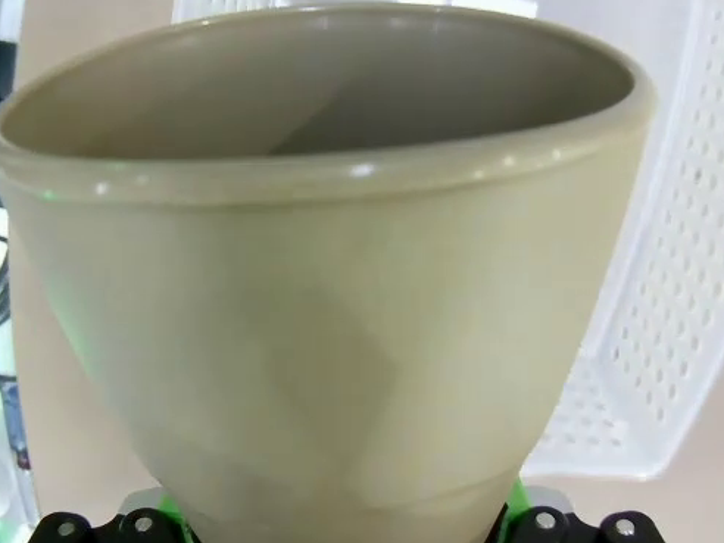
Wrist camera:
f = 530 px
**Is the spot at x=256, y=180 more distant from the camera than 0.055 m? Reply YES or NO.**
NO

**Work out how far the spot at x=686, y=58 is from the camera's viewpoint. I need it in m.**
0.21 m

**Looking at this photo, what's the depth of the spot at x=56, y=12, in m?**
0.21 m

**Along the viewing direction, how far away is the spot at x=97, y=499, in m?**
0.28 m

